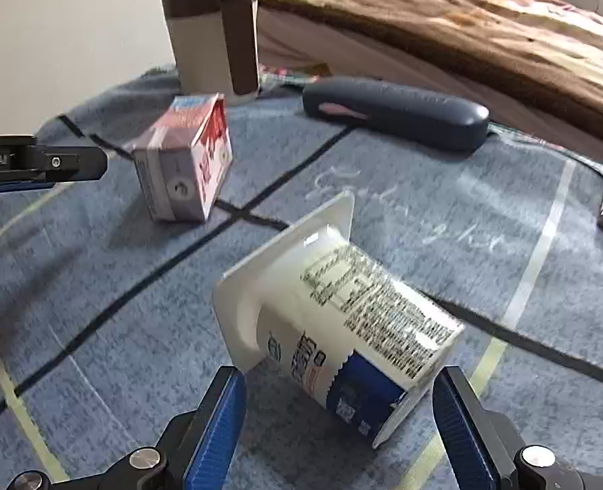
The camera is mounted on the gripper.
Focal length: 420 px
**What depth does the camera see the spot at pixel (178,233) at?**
231 millimetres

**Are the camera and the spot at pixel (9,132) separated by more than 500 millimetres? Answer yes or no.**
Yes

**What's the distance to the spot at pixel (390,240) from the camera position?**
206 millimetres

